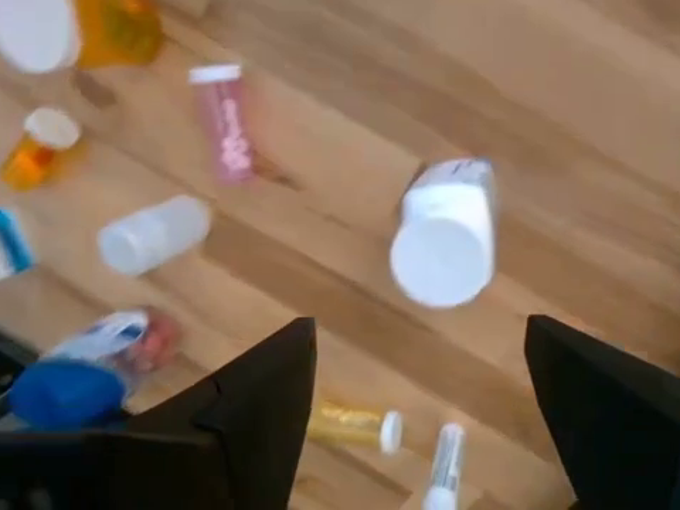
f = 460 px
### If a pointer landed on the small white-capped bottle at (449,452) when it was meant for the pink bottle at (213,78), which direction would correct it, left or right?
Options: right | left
left

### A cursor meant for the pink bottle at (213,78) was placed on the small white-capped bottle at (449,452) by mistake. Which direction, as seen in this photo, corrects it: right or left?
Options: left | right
left

